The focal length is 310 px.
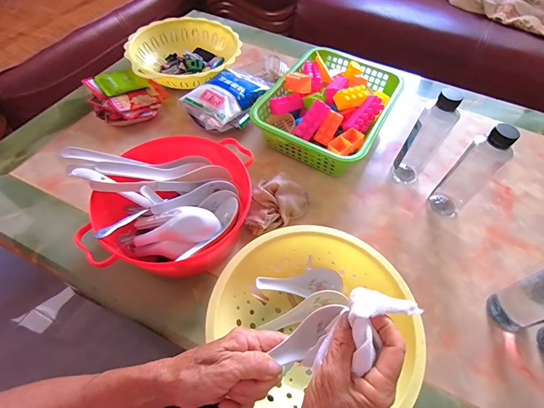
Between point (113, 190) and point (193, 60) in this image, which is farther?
point (193, 60)

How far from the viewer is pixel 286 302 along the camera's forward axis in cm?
44.0

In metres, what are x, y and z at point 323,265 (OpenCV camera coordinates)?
(0.076, 0.090, 0.450)

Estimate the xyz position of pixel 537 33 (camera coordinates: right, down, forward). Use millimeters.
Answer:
(900, -579, 1026)

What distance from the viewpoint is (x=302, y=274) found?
0.446 metres

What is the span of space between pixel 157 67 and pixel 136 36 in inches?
2.94

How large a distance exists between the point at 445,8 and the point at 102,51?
1.251 m

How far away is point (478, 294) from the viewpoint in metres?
0.453

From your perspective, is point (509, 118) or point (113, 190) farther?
point (509, 118)

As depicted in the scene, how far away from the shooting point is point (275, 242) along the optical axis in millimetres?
432

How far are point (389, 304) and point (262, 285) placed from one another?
181mm

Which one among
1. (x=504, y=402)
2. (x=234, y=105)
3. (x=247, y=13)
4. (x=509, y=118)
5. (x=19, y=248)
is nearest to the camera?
(x=504, y=402)

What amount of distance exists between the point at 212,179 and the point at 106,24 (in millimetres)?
982

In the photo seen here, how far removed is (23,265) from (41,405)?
2.877ft

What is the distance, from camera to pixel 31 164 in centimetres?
56.4

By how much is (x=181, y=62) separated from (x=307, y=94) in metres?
0.320

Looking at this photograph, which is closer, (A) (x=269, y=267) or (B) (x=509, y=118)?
(A) (x=269, y=267)

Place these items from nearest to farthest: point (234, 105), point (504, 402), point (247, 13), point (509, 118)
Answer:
point (504, 402)
point (234, 105)
point (509, 118)
point (247, 13)

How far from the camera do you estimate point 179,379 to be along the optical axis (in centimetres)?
26.3

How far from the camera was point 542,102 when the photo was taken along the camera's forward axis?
3.419ft

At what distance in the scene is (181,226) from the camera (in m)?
0.412

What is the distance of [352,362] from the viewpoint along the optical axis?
261 millimetres

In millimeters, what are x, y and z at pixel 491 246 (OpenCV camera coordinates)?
(364, 71, 502)
